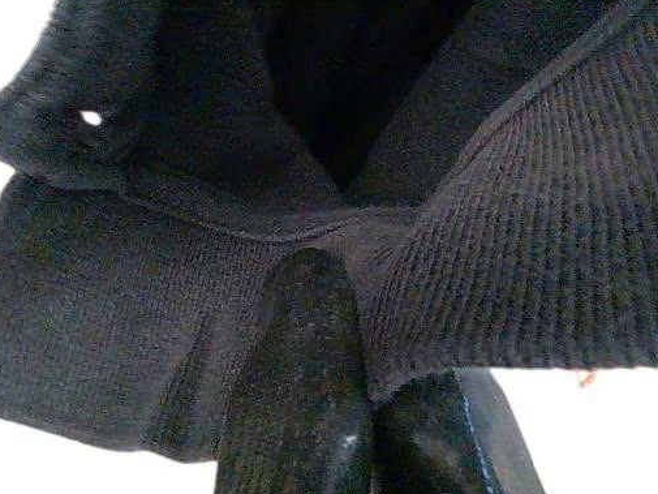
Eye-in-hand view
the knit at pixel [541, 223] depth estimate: 2.3 inches
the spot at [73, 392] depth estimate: 3.8 inches
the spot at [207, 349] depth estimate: 4.0 inches
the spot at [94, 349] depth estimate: 3.9 inches
